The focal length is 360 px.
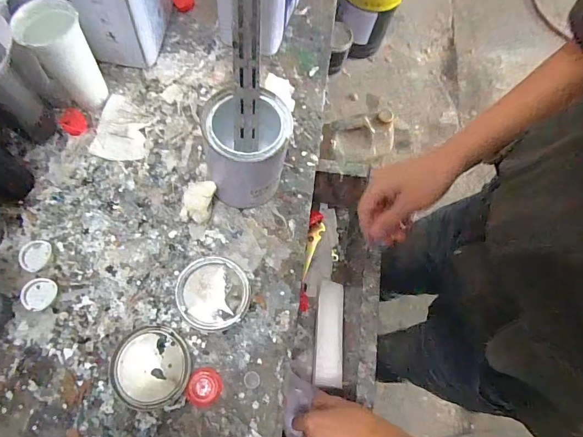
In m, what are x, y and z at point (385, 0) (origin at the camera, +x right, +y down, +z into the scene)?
(0.357, -0.837, 1.505)

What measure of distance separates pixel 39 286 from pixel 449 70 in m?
1.870

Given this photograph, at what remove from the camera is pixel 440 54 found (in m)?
1.840

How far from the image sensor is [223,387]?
0.438 metres

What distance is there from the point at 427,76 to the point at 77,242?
1712mm

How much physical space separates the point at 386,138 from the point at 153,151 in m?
0.890

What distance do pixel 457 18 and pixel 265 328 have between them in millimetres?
2014

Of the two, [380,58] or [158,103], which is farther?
[380,58]

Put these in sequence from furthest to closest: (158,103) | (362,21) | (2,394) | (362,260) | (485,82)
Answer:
(485,82) > (362,21) > (362,260) > (158,103) > (2,394)

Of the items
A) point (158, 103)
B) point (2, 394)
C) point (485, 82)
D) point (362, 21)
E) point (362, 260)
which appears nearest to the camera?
point (2, 394)

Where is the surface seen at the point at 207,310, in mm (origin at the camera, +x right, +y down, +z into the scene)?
(-111, 121, 460)

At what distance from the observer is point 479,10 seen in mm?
1946

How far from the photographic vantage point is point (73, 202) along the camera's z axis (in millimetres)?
512

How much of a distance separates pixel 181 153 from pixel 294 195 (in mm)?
183

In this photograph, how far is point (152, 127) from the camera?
566mm

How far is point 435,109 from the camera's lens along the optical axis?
5.597ft

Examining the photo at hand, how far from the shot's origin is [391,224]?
454 millimetres

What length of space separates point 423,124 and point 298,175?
1286 mm

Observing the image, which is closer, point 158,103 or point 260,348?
point 260,348

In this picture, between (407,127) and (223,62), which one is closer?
(223,62)

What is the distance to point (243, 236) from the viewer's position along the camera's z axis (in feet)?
1.668

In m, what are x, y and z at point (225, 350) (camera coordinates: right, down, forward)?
(-0.087, 0.171, 0.454)

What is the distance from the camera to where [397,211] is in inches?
17.37
